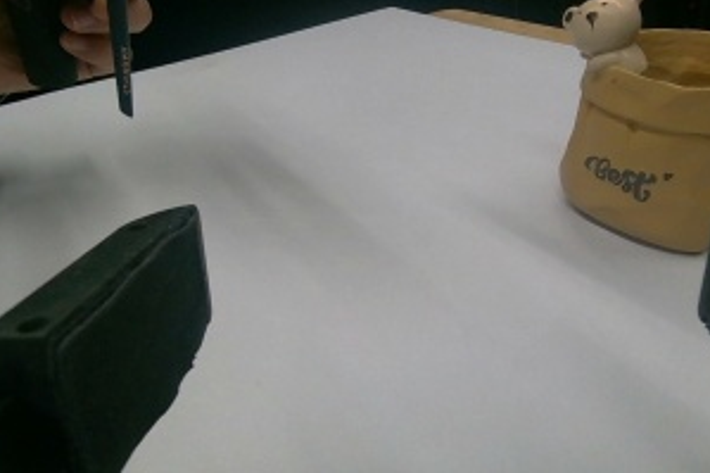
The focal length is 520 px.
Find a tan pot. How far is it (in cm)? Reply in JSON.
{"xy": [675, 136], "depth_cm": 19.9}
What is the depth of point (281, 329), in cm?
21.1
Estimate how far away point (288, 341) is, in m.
0.205
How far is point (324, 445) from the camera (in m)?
0.165
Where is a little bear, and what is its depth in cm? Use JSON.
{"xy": [609, 22], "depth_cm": 20.4}
